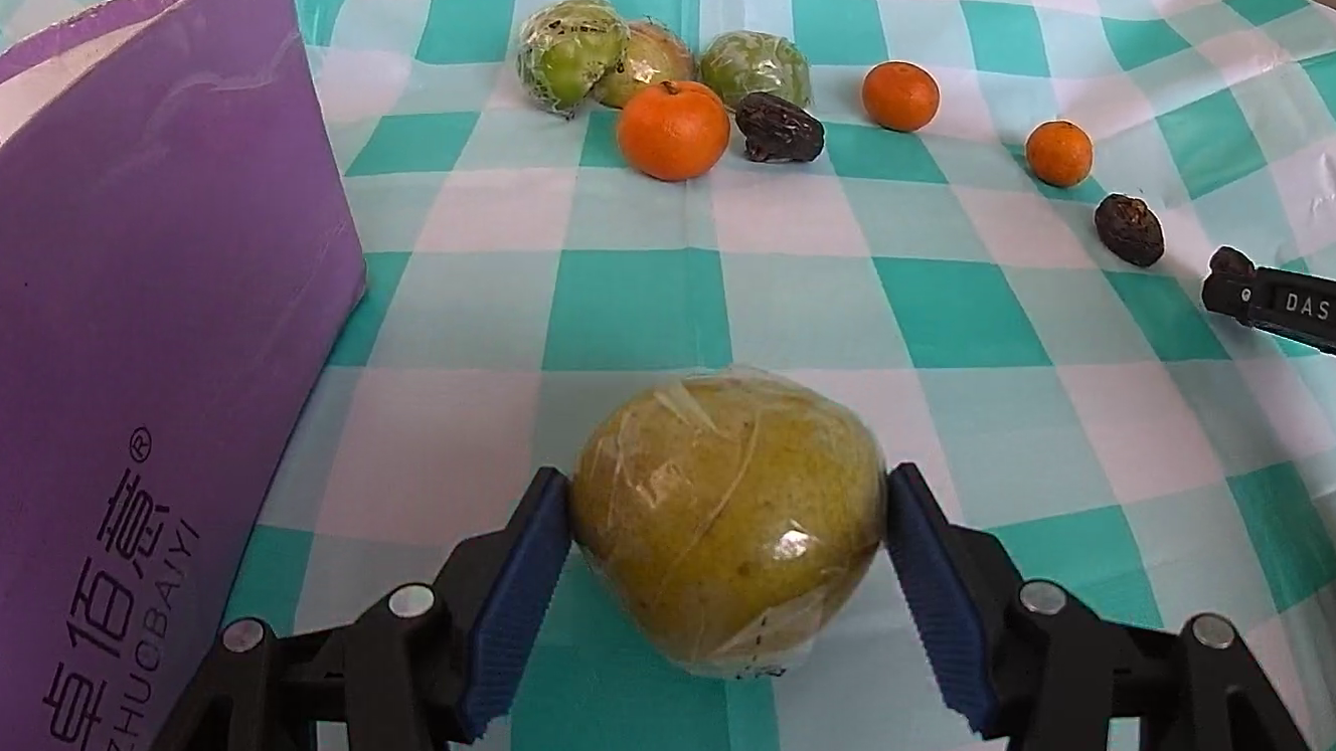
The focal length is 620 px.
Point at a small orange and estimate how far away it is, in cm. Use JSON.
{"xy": [673, 128], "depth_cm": 23.4}
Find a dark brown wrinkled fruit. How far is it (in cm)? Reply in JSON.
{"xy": [780, 133], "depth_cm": 25.5}
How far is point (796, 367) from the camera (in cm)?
18.7
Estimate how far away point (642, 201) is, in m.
0.24
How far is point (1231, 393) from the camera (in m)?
0.20
